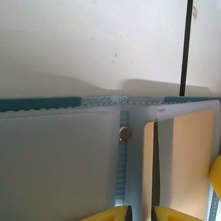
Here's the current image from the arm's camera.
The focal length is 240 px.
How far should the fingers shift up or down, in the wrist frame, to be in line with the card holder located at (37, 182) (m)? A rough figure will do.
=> Up 0.03 m.
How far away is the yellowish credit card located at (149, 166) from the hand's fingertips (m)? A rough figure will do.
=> 0.02 m.
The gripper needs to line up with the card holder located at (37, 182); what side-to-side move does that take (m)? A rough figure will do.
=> Left 0.03 m.
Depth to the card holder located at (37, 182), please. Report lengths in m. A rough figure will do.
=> 0.07 m.
